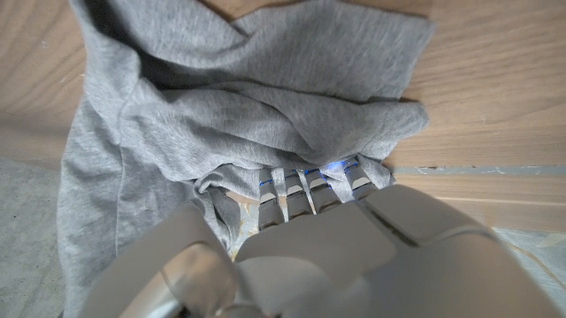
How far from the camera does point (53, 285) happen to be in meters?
0.689

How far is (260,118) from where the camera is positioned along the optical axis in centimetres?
11.8

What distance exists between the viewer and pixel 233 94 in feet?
0.380

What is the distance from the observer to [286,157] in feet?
0.430
